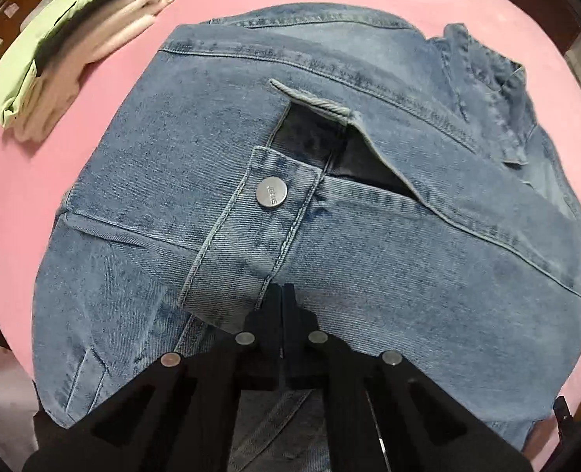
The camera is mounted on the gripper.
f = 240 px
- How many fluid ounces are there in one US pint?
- There are 16 US fluid ounces in one US pint.
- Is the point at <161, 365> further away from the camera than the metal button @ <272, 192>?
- No
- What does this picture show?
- A black gripper is positioned over a blue denim garment lying on a pink surface, with some light green and beige fabric at the upper left.
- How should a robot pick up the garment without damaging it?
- Pinch a fold of the fabric firmly and lift it slowly, so the seams aren't strained.
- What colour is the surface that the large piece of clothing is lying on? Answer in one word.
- Pink
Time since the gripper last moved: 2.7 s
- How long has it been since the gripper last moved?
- 2.7 seconds
